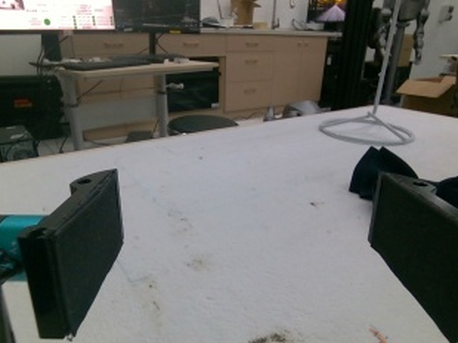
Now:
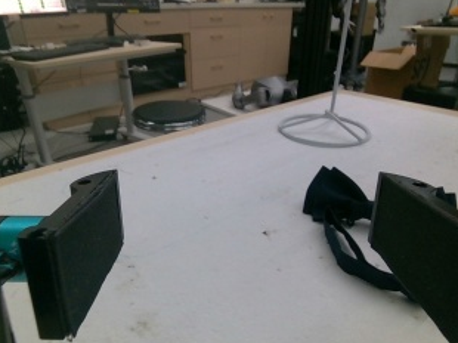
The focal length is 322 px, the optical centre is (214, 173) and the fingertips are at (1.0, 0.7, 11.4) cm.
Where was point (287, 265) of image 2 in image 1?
[335, 229]
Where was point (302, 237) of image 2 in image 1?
[349, 209]
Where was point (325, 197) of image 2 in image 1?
[374, 174]
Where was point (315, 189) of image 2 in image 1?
[363, 168]
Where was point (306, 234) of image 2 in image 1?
[354, 207]
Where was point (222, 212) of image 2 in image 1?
[268, 186]
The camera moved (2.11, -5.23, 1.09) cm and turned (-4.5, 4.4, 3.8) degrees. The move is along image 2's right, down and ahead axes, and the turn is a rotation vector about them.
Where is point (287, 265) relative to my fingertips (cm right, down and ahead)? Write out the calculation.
Same point in image 1: (335, 229)
Lens distortion: small
Corrected for the turn = (335, 229) rotated by (4.5, -4.4, -3.8) degrees = (309, 195)
Parallax in y = 195 - 265 = -70 px
Pixels from centre = 195 - 173 = 22 px
Depth = (focal length * move down - pixels from centre * move ahead) / parallax = (322 * (-5.23) - 22 * 1.09) / (-70) = (-1684.06 - 23.98) / (-70) = -1708.04 / (-70) = 24.4 cm
Right of the camera = (x - centre x) * depth / focal length = (287 - 214) * 24.4 / 322 = 5.5 cm
Down from the camera = (y - centre y) * depth / focal length = (265 - 173) * 24.4 / 322 = 7.0 cm
From the fingertips = (right, down, depth) - fingertips = (5.5, 7.0, 24.4) - (1.0, 0.7, 11.4) = (4.5, 6.3, 13.0) cm
Is that point where the fingertips would close? no
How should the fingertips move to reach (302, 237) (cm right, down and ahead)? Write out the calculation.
Same point in image 1: (349, 209)
Lens distortion: small
Corrected for the turn = (349, 209) rotated by (4.5, -4.4, -3.8) degrees = (321, 175)
Parallax in y = 175 - 237 = -62 px
Pixels from centre = 175 - 173 = 2 px
Depth = (focal length * move down - pixels from centre * move ahead) / parallax = (322 * (-5.23) - 2 * 1.09) / (-62) = (-1684.06 - 2.18) / (-62) = -1686.24 / (-62) = 27.2 cm
Right of the camera = (x - centre x) * depth / focal length = (302 - 214) * 27.2 / 322 = 7.4 cm
Down from the camera = (y - centre y) * depth / focal length = (237 - 173) * 27.2 / 322 = 5.4 cm
From the fingertips = (right, down, depth) - fingertips = (7.4, 5.4, 27.2) - (1.0, 0.7, 11.4) = (6.4, 4.7, 15.8) cm
Is that point where the fingertips would close? no
